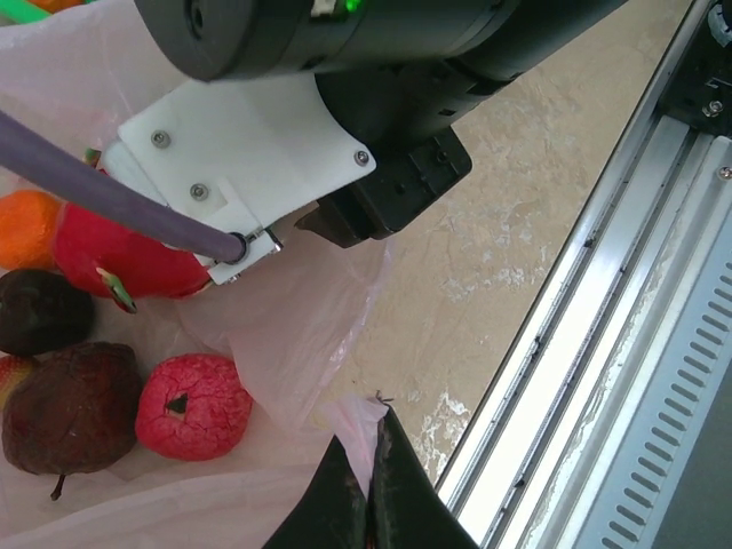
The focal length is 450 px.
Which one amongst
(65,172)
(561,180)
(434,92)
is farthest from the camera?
(561,180)

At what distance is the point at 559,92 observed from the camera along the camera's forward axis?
0.358 meters

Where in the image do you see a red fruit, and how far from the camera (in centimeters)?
(192, 404), 25.5 centimeters

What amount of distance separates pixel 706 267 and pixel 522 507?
0.215 metres

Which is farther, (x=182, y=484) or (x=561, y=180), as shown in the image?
(x=561, y=180)

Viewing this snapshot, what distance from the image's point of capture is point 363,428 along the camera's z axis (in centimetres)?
7.6

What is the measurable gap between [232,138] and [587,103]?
0.320 m

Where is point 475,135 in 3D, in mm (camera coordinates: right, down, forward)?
(90, -108, 353)

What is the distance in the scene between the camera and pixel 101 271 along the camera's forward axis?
0.800 feet

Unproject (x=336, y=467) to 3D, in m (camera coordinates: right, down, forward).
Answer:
(-0.004, 0.030, 0.067)

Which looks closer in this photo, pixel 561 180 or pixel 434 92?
pixel 434 92

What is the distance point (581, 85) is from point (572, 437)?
0.272 m

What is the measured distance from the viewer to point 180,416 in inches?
9.95

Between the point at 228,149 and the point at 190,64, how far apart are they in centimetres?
6.4

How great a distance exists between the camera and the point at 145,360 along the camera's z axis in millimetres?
322

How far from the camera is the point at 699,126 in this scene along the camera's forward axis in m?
0.339

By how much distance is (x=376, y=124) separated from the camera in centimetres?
15.5

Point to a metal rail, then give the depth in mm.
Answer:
[595, 320], 313 mm

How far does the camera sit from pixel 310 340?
1.047ft
